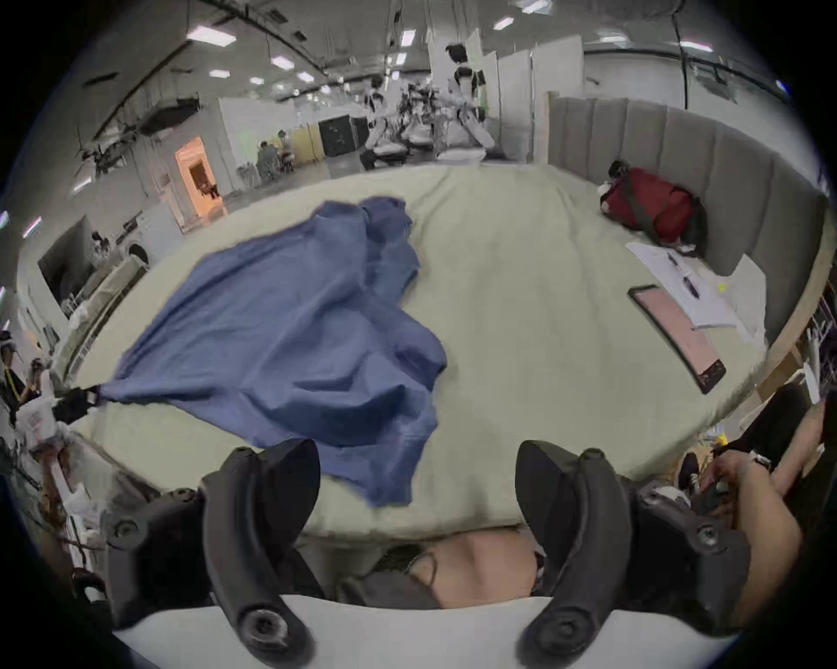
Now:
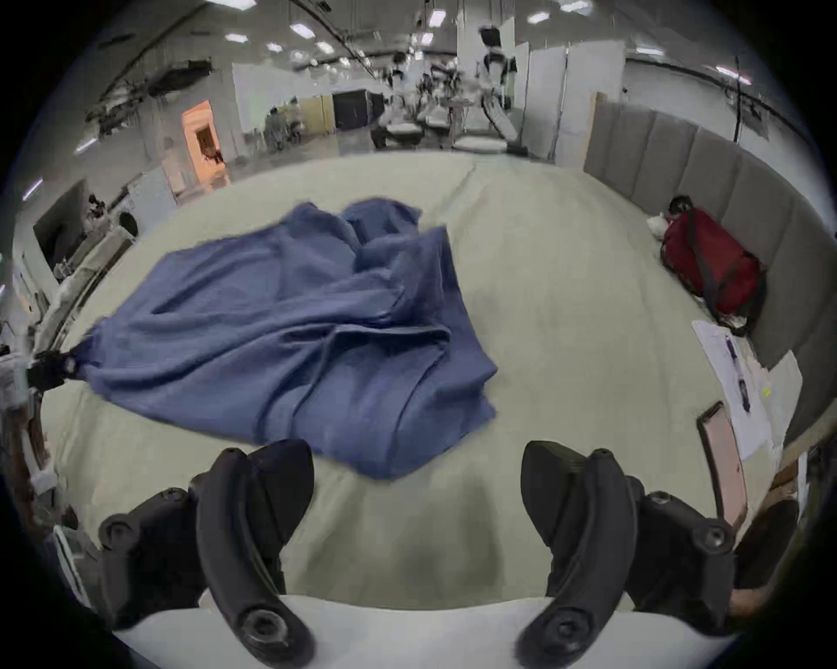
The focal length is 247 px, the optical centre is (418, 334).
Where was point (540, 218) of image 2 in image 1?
[497, 197]
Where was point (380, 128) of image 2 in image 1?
[367, 151]
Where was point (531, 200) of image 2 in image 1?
[492, 188]
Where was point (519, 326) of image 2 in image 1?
[473, 247]
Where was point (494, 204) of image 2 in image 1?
[462, 193]
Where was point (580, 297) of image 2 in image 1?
[519, 233]
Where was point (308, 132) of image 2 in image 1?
[298, 161]
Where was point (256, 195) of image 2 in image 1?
[276, 210]
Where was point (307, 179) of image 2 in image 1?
[316, 195]
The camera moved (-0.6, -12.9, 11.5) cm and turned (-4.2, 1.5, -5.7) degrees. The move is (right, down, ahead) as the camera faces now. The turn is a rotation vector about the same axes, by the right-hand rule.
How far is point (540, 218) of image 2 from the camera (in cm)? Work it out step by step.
Match in image 1: (497, 197)
Lens distortion: too large to triangulate
Estimated depth ~ 34.6 cm
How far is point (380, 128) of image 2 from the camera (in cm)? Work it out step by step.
Match in image 1: (367, 151)
Lens distortion: too large to triangulate
Estimated depth ~ 257.4 cm
